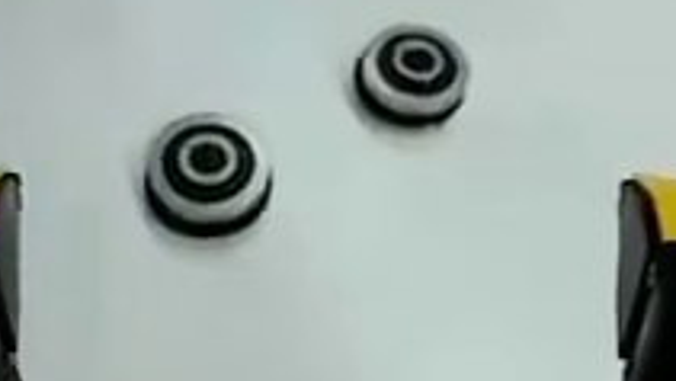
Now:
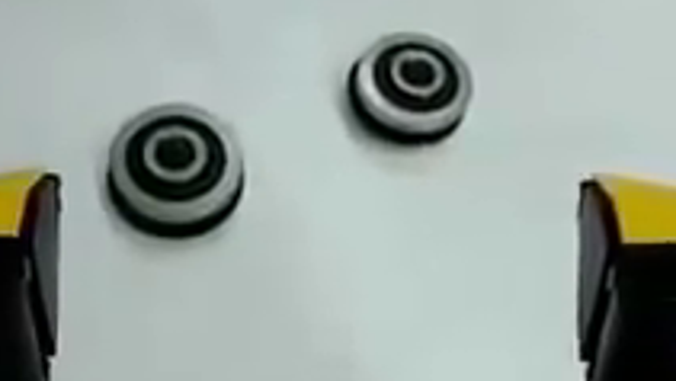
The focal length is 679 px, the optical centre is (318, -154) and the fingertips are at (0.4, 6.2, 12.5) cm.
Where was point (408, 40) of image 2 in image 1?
[407, 31]
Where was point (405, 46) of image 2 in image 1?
[404, 37]
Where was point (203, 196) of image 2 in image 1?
[235, 197]
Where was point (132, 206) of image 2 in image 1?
[169, 209]
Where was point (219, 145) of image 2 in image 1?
[247, 149]
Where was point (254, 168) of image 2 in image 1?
[277, 165]
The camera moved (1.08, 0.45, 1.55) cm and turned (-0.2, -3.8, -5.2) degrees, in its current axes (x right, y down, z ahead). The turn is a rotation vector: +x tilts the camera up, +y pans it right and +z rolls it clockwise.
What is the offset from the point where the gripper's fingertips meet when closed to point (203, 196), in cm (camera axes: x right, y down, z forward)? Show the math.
Match in image 1: (235, 197)
Lens distortion: significant, but it mostly cancels in the depth
Corrected for the turn = (235, 197) rotated by (0.2, 3.8, 5.2) degrees = (249, 185)
Disparity in x = 249 - 203 = 46 px
Pixels from centre = 249 - 318 = -69 px
Depth = (focal length × move right - pixels from centre × move ahead) / disparity = (679 × 1.08 - (-69) × 1.55) / 46 = (733.32 - (-106.95)) / 46 = 840.27 / 46 = 18.3 cm
Right of the camera ≈ -3.5 cm
Down from the camera ≈ 10.5 cm
Offset = (right, down, depth) - fingertips = (-3.5, 10.5, 18.3) - (0.4, 6.2, 12.5) = (-3.9, 4.3, 5.8) cm
Between the fingers? no
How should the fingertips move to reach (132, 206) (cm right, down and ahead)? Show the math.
Match in image 1: (169, 209)
Lens distortion: significant, but it mostly cancels in the depth
Corrected for the turn = (169, 209) rotated by (0.2, 3.8, 5.2) degrees = (184, 188)
Disparity in x = 184 - 132 = 52 px
Pixels from centre = 184 - 318 = -134 px
Depth = (focal length × move right - pixels from centre × move ahead) / disparity = (679 × 1.08 - (-134) × 1.55) / 52 = (733.32 - (-207.7)) / 52 = 941.02 / 52 = 18.1 cm
Right of the camera ≈ -5.7 cm
Down from the camera ≈ 11.0 cm
Offset = (right, down, depth) - fingertips = (-5.7, 11.0, 18.1) - (0.4, 6.2, 12.5) = (-6.1, 4.8, 5.6) cm
Between the fingers? no
